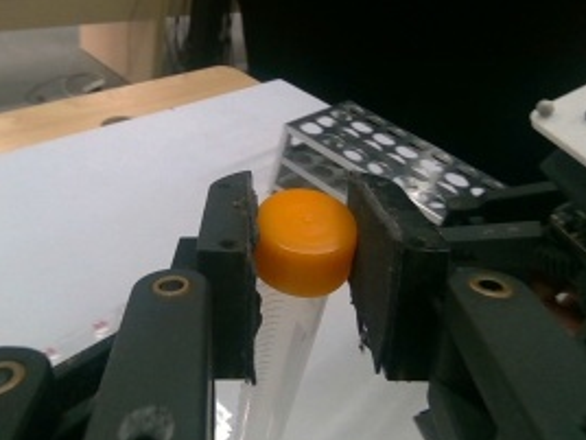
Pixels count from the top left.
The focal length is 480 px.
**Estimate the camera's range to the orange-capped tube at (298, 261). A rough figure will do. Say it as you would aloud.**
ninety-five millimetres

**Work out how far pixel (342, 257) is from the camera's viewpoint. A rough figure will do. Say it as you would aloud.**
ninety-eight millimetres

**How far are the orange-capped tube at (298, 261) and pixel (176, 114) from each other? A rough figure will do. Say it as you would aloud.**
four hundred fifty-nine millimetres

